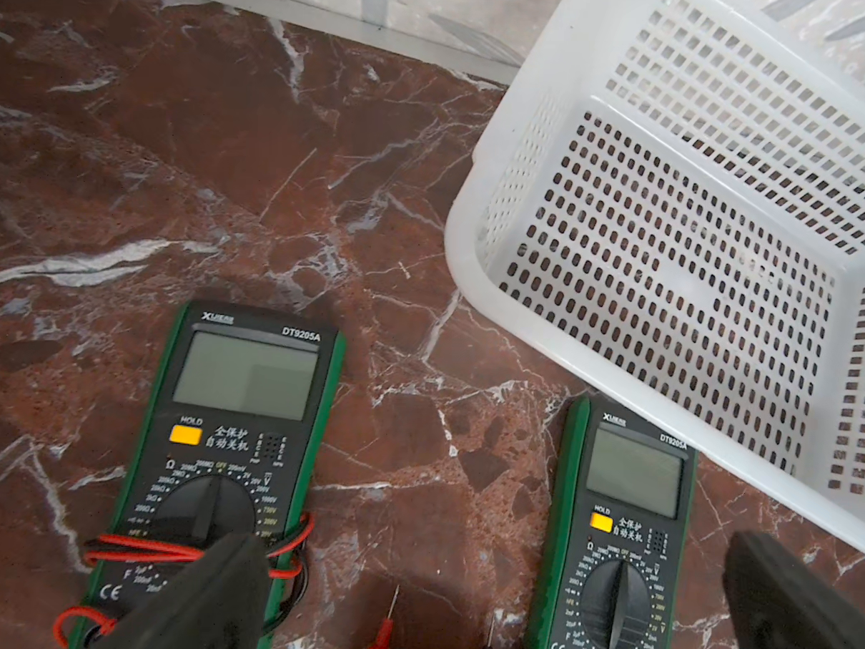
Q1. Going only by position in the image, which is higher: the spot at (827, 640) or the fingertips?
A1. the fingertips

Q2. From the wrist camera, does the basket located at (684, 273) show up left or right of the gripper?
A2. right

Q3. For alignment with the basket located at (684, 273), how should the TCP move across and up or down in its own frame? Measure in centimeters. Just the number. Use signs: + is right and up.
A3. [14.7, -7.3]

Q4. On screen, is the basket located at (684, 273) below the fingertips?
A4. no

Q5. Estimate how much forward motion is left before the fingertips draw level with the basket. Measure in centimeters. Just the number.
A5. 27.2

